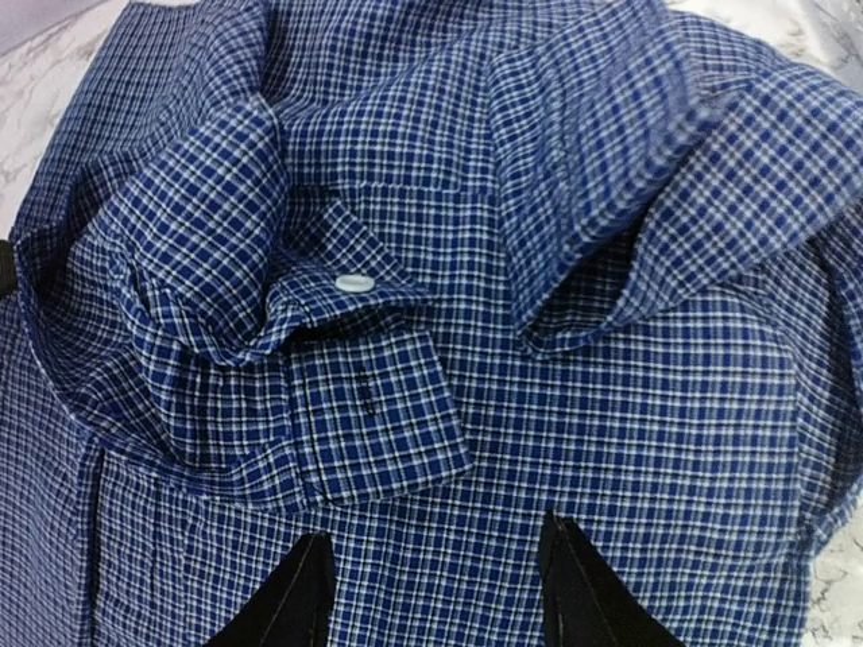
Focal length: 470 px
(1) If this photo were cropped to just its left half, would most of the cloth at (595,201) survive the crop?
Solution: no
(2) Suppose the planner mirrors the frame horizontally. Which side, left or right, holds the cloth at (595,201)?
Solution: left
